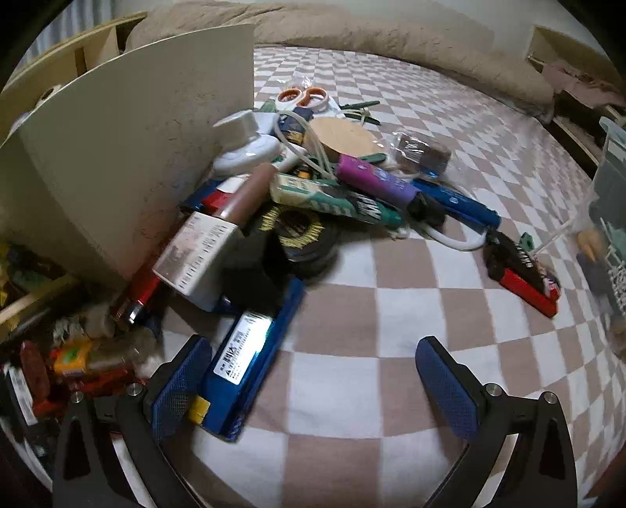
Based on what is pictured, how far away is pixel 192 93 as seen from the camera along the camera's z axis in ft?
0.366

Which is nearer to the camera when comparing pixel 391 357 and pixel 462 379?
pixel 462 379

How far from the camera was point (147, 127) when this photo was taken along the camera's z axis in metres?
0.086

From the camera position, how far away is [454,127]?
0.280 m

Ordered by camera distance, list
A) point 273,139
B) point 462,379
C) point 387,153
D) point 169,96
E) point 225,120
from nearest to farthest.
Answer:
point 462,379, point 169,96, point 225,120, point 273,139, point 387,153

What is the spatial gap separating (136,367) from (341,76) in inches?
20.88

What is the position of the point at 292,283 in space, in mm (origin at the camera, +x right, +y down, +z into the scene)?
(-11, 7, 114)

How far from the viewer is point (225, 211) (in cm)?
11.1

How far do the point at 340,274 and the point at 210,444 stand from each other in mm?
107

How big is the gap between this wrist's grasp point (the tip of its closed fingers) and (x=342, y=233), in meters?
0.062

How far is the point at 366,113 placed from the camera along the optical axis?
0.240 m

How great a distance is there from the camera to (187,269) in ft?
0.303

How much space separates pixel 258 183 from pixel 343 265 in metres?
0.065

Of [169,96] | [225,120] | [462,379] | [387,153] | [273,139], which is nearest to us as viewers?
[462,379]

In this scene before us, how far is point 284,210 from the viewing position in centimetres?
12.9

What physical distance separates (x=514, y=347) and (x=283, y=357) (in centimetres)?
14.1

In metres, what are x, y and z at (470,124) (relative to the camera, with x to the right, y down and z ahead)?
(0.278, -0.259, 0.308)

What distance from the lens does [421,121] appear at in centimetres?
27.0

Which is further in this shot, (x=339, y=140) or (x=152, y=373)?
(x=339, y=140)

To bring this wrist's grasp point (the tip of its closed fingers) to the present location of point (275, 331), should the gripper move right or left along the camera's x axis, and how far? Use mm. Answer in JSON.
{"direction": "left", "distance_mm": 18}

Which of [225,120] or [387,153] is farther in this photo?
[387,153]

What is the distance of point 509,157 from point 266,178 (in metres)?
0.388

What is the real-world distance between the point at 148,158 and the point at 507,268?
0.234 meters

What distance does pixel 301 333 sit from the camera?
11.0 cm

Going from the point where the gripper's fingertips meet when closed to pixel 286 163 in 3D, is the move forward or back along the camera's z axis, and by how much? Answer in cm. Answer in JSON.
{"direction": "forward", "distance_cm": 2.0}

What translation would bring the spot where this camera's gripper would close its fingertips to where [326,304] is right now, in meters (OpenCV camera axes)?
(0.004, -0.019, -0.010)

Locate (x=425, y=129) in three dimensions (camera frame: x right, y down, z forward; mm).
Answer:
(145, -184, 255)
